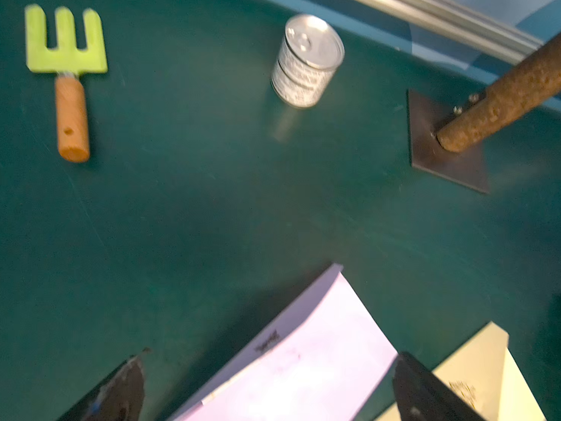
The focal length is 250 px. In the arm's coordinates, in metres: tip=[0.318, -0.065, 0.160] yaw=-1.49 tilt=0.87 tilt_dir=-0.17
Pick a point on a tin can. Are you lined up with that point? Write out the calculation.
Tin can: at (309, 59)
Where the gripper would land if it went straight down: (224, 330)
Offset right in the picture: about 0.070 m
Offset up in the picture: about 0.252 m
Picture right, in the arm's axes = (cos(yaw), sin(yaw)) = (cos(-1.49), sin(-1.49)) = (0.081, -0.997)
Picture up, in the arm's axes = (-sin(yaw), cos(yaw)) = (0.997, 0.081)
Move = offset right * picture right + offset up * picture up = 0.070 * (0.081, -0.997) + 0.252 * (0.997, 0.081) = (0.257, -0.049) m
New position = tip + move = (0.318, -0.065) + (0.257, -0.049) = (0.575, -0.114) m
Distance to move = sqrt(0.257^2 + (-0.049)^2) = 0.262 m
Lined up (within 0.02 m)? 0.262 >= 0.02, so no
